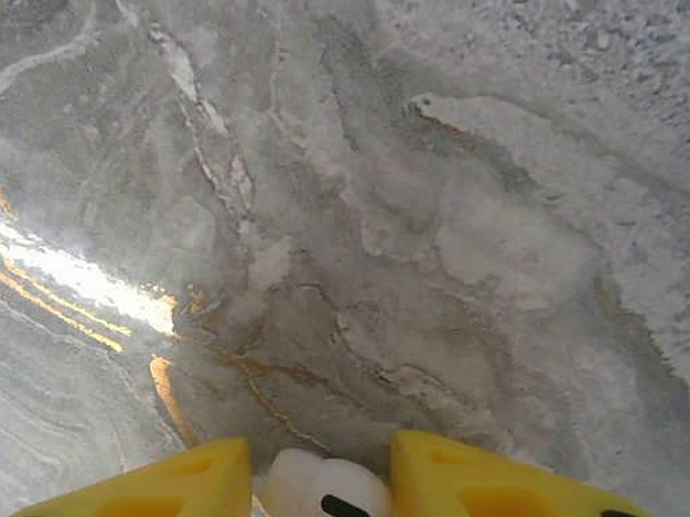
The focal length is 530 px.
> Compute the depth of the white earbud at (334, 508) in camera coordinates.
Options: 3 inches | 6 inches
3 inches
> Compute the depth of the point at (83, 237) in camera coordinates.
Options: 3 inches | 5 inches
3 inches
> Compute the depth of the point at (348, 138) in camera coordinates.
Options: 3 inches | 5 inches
3 inches
